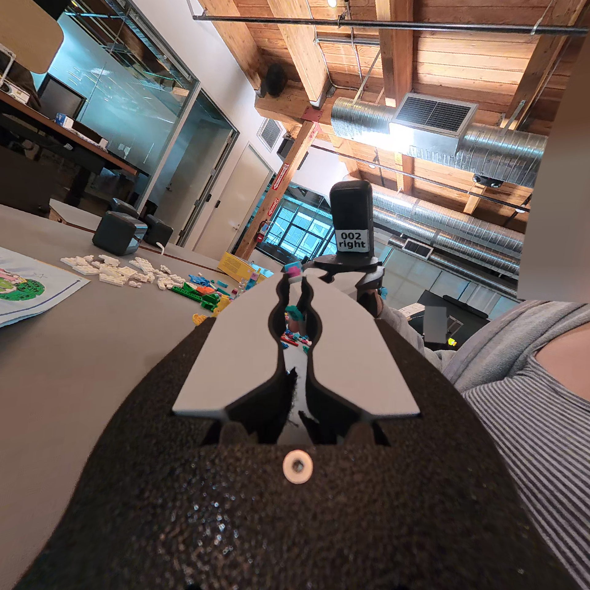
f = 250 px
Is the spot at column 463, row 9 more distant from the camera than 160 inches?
no
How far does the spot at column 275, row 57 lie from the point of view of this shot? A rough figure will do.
The spot at column 275, row 57 has a depth from the camera of 149 inches.
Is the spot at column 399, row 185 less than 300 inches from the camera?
yes
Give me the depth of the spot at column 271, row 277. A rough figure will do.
The image puts the spot at column 271, row 277 at a depth of 5 inches.
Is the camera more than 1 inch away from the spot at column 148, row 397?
yes
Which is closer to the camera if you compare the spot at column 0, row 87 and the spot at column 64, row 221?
The nearer to the camera, of the spot at column 0, row 87 and the spot at column 64, row 221, is the spot at column 64, row 221.
